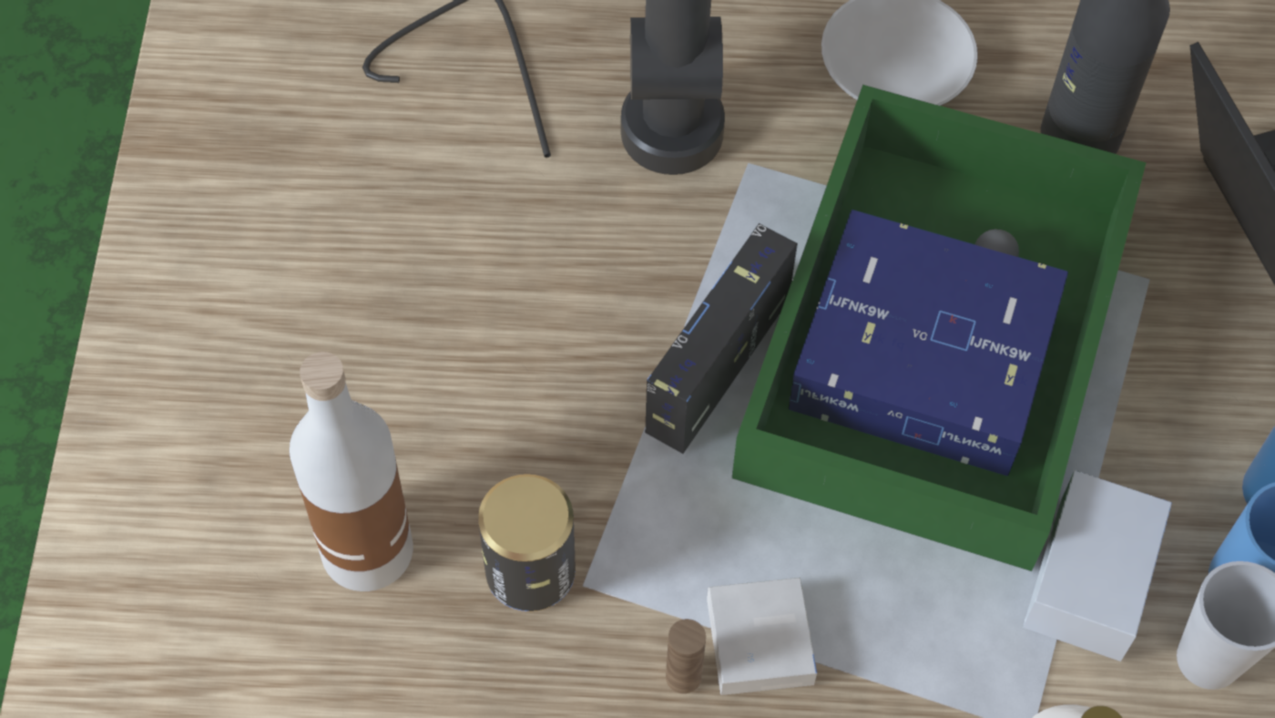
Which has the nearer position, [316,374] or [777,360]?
[316,374]

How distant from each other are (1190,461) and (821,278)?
0.355 m

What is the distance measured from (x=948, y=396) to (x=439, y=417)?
1.419 feet

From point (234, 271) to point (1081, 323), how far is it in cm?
75.4

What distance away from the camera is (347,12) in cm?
192.7

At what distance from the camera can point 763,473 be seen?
1653 millimetres

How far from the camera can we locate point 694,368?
5.329ft

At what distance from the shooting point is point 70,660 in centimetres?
159.5

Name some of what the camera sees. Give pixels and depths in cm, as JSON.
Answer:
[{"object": "bowl", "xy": [900, 48], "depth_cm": 190.8}]

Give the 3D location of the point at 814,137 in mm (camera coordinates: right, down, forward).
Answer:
(166, -207, 1860)

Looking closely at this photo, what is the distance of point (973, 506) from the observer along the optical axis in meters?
1.588

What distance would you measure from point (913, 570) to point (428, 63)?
0.676m

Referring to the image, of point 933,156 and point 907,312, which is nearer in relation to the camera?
point 907,312

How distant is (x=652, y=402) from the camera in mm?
1646

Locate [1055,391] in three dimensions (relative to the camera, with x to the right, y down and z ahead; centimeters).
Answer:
(36.2, 2.8, 172.3)

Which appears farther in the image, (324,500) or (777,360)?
(777,360)

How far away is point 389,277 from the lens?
177.8 cm

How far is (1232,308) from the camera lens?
69.78 inches
